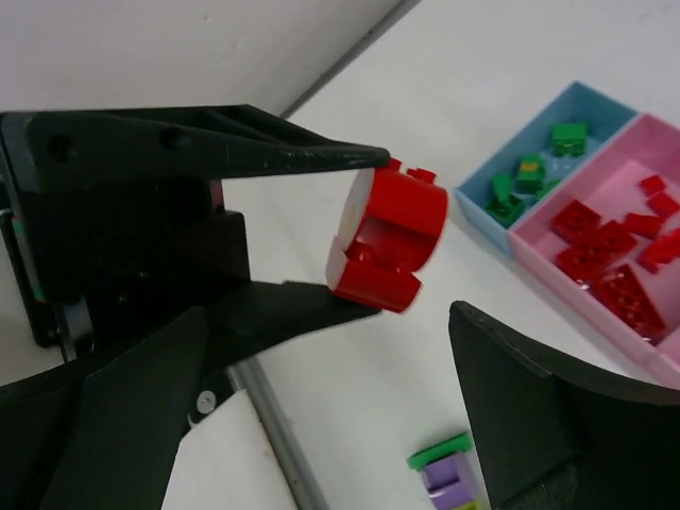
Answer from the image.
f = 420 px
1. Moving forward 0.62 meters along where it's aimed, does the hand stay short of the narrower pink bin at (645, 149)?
No
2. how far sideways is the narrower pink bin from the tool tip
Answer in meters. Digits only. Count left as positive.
-0.302
